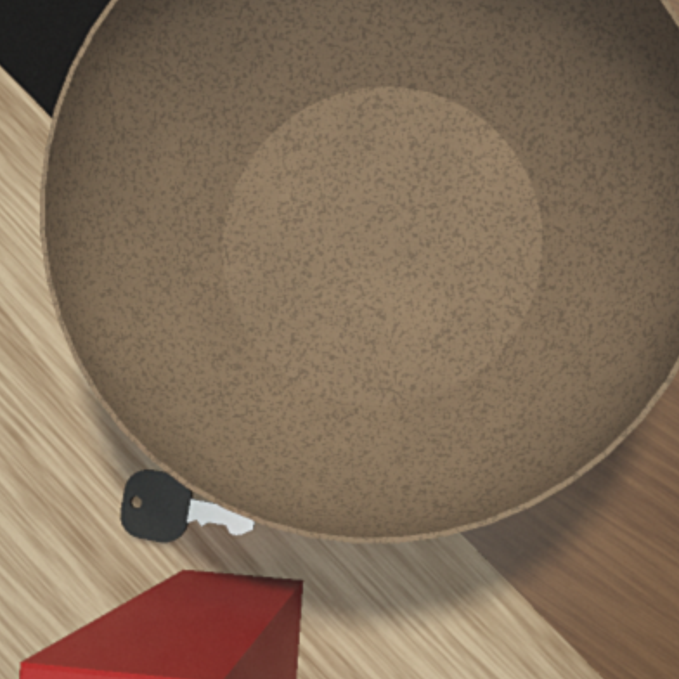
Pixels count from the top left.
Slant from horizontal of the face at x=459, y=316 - 0 degrees
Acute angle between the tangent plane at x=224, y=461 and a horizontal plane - 63 degrees
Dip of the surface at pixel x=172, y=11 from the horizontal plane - 68 degrees
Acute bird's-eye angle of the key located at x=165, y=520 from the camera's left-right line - 10 degrees
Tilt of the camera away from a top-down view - 8 degrees
